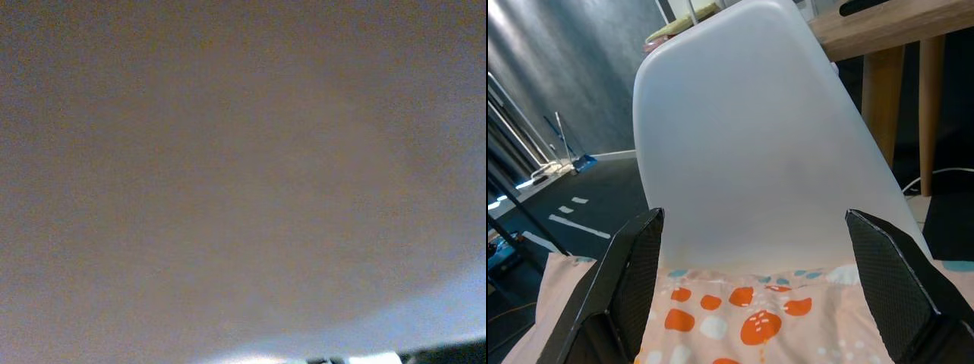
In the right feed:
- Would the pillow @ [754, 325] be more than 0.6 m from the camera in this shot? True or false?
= False
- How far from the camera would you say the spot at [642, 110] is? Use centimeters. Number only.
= 44.7
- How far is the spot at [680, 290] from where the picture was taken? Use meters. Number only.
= 0.428
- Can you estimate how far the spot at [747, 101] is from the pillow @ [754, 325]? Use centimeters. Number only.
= 27.0
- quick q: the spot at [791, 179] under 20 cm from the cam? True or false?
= False
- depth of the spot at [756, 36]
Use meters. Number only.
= 0.358
